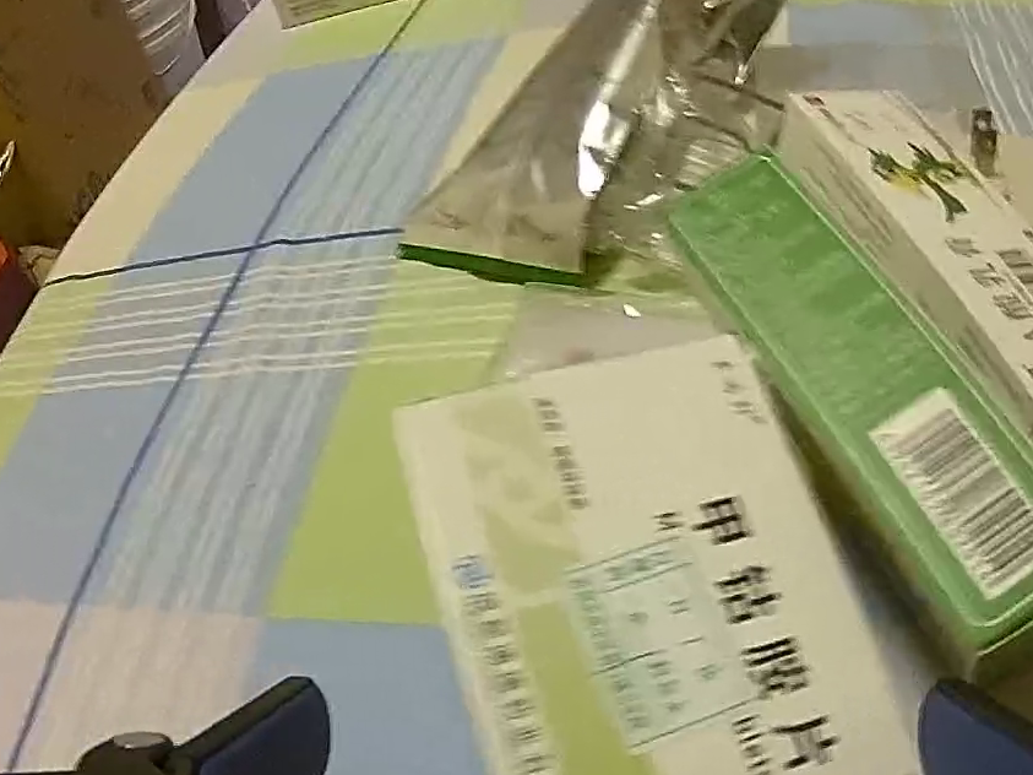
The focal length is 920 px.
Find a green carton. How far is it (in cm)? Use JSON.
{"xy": [889, 407], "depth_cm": 16.1}
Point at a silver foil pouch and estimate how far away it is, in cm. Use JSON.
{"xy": [570, 135], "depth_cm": 29.7}
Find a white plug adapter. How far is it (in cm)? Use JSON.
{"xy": [1031, 185], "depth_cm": 25.8}
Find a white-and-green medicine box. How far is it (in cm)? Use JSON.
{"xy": [643, 613], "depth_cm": 14.9}
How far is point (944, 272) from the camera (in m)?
0.198
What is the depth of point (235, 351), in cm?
30.8
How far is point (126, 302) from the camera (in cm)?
34.4
